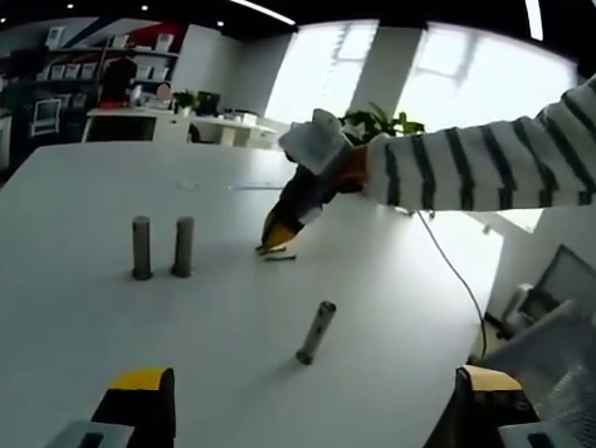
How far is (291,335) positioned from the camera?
0.794 ft

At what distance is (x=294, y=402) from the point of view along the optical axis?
0.172 meters

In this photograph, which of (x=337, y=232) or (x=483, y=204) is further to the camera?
(x=337, y=232)

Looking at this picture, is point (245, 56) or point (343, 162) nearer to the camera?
point (343, 162)

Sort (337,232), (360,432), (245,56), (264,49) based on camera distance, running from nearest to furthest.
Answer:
(360,432) → (337,232) → (264,49) → (245,56)

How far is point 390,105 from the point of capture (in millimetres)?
2632

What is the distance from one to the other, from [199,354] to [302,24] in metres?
4.974

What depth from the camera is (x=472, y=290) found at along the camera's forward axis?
474 millimetres

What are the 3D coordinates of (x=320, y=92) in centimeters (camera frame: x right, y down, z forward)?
(29.2, -188.8, 348.2)

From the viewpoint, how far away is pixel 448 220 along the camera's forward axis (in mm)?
1150

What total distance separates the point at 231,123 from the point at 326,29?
6.993ft

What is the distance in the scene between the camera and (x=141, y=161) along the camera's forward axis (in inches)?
25.14

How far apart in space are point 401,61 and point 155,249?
3.176m

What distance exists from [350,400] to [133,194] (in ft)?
1.572

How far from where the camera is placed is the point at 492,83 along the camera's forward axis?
1.800 m

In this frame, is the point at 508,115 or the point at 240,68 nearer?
the point at 508,115

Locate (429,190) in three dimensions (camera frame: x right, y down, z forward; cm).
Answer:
(15.6, -4.3, 29.1)

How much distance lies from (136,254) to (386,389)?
0.279 m

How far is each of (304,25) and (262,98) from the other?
1552mm

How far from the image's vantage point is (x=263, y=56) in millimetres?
4352

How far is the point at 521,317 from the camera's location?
102.9cm

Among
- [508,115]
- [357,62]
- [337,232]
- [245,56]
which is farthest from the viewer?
[245,56]

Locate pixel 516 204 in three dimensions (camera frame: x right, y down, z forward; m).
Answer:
(0.256, -0.032, 0.238)
